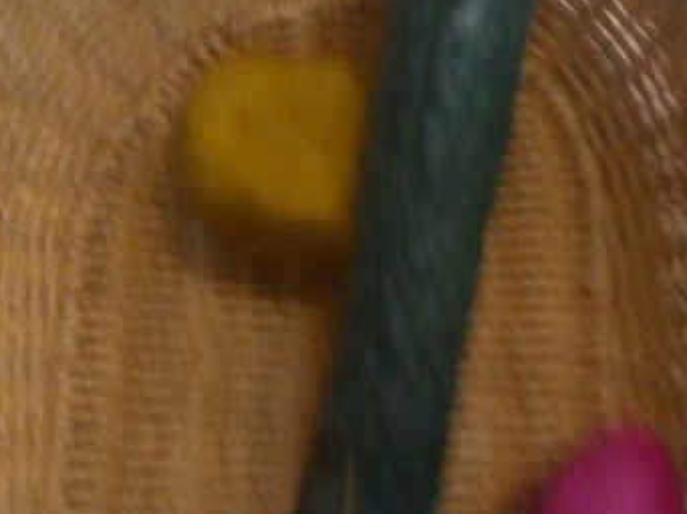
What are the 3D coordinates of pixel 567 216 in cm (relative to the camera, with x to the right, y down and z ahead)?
(6.8, -1.2, 36.9)

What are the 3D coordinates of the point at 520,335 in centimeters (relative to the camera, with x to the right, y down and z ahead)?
(5.3, 2.3, 36.1)

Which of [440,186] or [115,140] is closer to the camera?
[440,186]

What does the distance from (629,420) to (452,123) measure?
0.347 feet

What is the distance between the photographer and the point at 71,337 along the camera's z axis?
0.383 m

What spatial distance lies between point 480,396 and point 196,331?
0.298 ft

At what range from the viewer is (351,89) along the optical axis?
353 millimetres

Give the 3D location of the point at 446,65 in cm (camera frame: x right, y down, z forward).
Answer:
(2.5, -4.7, 29.9)

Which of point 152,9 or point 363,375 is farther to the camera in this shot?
point 152,9

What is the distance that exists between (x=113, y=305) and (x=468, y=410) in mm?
117

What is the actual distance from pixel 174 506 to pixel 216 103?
0.120 meters

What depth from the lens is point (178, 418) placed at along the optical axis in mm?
372

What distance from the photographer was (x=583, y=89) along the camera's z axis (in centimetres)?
37.3

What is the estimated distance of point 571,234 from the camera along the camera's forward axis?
0.367m

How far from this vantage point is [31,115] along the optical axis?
0.393m

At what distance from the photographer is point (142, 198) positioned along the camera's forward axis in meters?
0.399

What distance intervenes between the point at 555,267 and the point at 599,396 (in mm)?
42

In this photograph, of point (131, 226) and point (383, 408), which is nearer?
point (383, 408)

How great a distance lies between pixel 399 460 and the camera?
0.293 meters

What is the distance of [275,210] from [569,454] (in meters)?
0.110

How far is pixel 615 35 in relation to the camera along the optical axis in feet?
1.179
